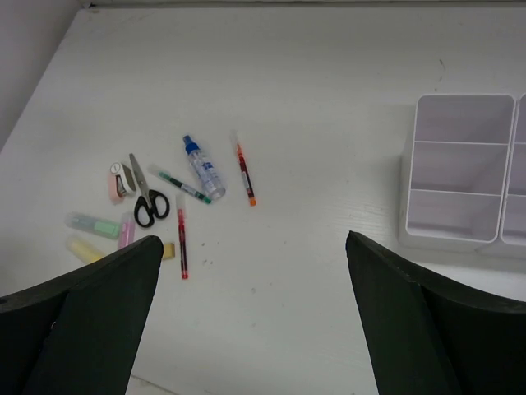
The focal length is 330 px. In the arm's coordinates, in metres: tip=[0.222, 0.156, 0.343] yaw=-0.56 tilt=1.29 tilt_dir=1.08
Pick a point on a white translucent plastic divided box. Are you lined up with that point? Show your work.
White translucent plastic divided box: pixel (456, 169)
Where the gripper would land, going straight down: (319, 306)
Error right in the image ≈ 0.185 m
Error up in the image ≈ 0.147 m
Image right, in the arm's axes = (cos(yaw), sin(yaw)) = (cos(-0.56), sin(-0.56)) = (0.847, -0.531)
Image up, in the arm's axes = (-sin(yaw), cos(yaw)) = (0.531, 0.847)
Move = error right × image right + error up × image up = 0.185 × (0.847, -0.531) + 0.147 × (0.531, 0.847) = (0.235, 0.026) m
Goal = tip + move = (0.222, 0.156) + (0.235, 0.026) = (0.457, 0.182) m
Length of the move = √(0.235² + 0.026²) = 0.236 m
Lined up (within 0.02 m)? 0.236 ≥ 0.02, so no
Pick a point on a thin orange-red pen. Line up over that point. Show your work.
Thin orange-red pen: pixel (244, 174)
Where the gripper would land, going straight down: (319, 306)
Error right in the image ≈ -0.102 m
Error up in the image ≈ 0.205 m
Image right, in the arm's axes = (cos(yaw), sin(yaw)) = (cos(-0.56), sin(-0.56)) = (0.847, -0.531)
Image up, in the arm's axes = (-sin(yaw), cos(yaw)) = (0.531, 0.847)
Move = error right × image right + error up × image up = -0.102 × (0.847, -0.531) + 0.205 × (0.531, 0.847) = (0.022, 0.228) m
Goal = tip + move = (0.222, 0.156) + (0.022, 0.228) = (0.244, 0.384) m
Length of the move = √(0.022² + 0.228²) = 0.229 m
Lined up already (within 0.02 m)? 0.229 ≥ 0.02, so no
